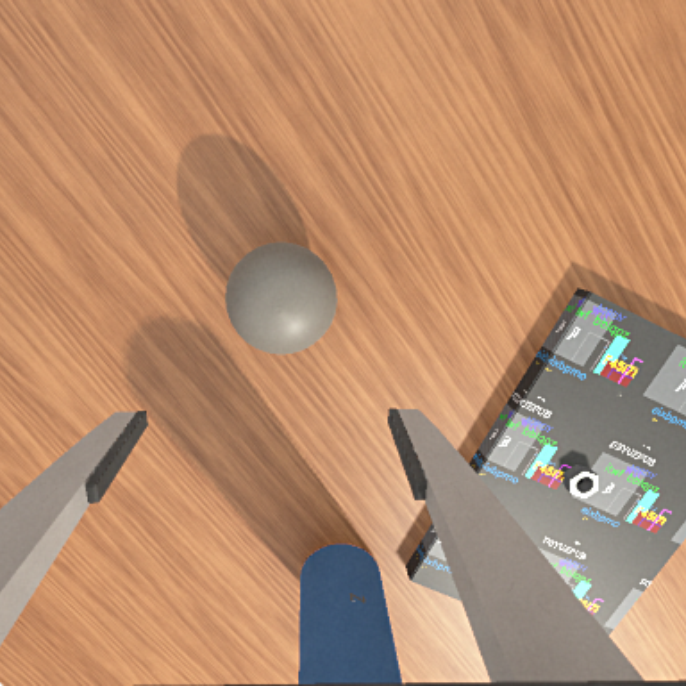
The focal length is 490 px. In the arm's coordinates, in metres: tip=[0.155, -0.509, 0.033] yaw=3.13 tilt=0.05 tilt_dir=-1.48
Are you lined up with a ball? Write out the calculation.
Ball: pixel (281, 297)
Spot straight below the gripper: (283, 329)
Error right in the image ~ 0.000 m
Error up in the image ~ 0.015 m
Image right, in the arm's axes = (cos(yaw), sin(yaw)) = (cos(3.13), sin(3.13)) = (-1.000, 0.012)
Image up, in the arm's axes = (-sin(yaw), cos(yaw)) = (-0.012, -1.000)
Move = error right * image right + error up * image up = 0.000 * (-1.000, 0.012) + 0.015 * (-0.012, -1.000) = (0.000, -0.015) m
New position = tip + move = (0.155, -0.509) + (0.000, -0.015) = (0.155, -0.524) m
Distance to move = sqrt(0.000**2 + (-0.015)**2) = 0.015 m
Lined up (within 0.02 m)? 0.015 < 0.02, so yes
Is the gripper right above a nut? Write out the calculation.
Nut: pixel (586, 485)
Spot straight below the gripper: (283, 329)
Error right in the image ~ 0.177 m
Error up in the image ~ -0.107 m
Image right, in the arm's axes = (cos(yaw), sin(yaw)) = (cos(3.13), sin(3.13)) = (-1.000, 0.012)
Image up, in the arm's axes = (-sin(yaw), cos(yaw)) = (-0.012, -1.000)
Move = error right * image right + error up * image up = 0.177 * (-1.000, 0.012) + (-0.107) * (-0.012, -1.000) = (-0.176, 0.109) m
New position = tip + move = (0.155, -0.509) + (-0.176, 0.109) = (-0.021, -0.400) m
Distance to move = sqrt((-0.176)**2 + 0.109**2) = 0.207 m
Lined up (within 0.02 m)? 0.207 >= 0.02, so no
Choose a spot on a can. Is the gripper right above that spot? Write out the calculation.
Can: pixel (343, 620)
Spot straight below the gripper: (283, 329)
Error right in the image ~ 0.030 m
Error up in the image ~ -0.157 m
Image right, in the arm's axes = (cos(yaw), sin(yaw)) = (cos(3.13), sin(3.13)) = (-1.000, 0.012)
Image up, in the arm's axes = (-sin(yaw), cos(yaw)) = (-0.012, -1.000)
Move = error right * image right + error up * image up = 0.030 * (-1.000, 0.012) + (-0.157) * (-0.012, -1.000) = (-0.028, 0.157) m
New position = tip + move = (0.155, -0.509) + (-0.028, 0.157) = (0.127, -0.352) m
Distance to move = sqrt((-0.028)**2 + 0.157**2) = 0.159 m
Lined up (within 0.02 m)? 0.159 >= 0.02, so no
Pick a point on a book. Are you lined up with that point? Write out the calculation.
Book: pixel (629, 435)
Spot straight below the gripper: (283, 329)
Error right in the image ~ 0.200 m
Error up in the image ~ -0.077 m
Image right, in the arm's axes = (cos(yaw), sin(yaw)) = (cos(3.13), sin(3.13)) = (-1.000, 0.012)
Image up, in the arm's axes = (-sin(yaw), cos(yaw)) = (-0.012, -1.000)
Move = error right * image right + error up * image up = 0.200 * (-1.000, 0.012) + (-0.077) * (-0.012, -1.000) = (-0.199, 0.079) m
New position = tip + move = (0.155, -0.509) + (-0.199, 0.079) = (-0.044, -0.430) m
Distance to move = sqrt((-0.199)**2 + 0.079**2) = 0.214 m
Lined up (within 0.02 m)? 0.214 >= 0.02, so no
